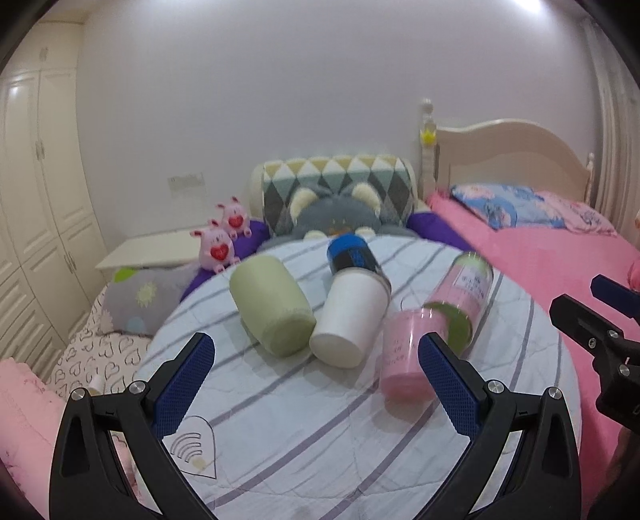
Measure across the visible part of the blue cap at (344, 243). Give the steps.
Real span ~ 5.3 cm
Endpoints: (327, 251), (361, 237)
Apparent span = sqrt((361 - 327)**2 + (251 - 237)**2) = 37 px
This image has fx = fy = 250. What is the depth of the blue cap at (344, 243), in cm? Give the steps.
Depth = focal length * real span / apparent span = 250 * 5.3 / 37 = 35.8 cm
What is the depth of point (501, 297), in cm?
27.9
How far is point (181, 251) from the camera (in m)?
1.099
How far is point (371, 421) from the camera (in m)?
0.174
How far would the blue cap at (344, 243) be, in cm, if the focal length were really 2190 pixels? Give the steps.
Depth = focal length * real span / apparent span = 2190 * 5.3 / 37 = 313.7 cm
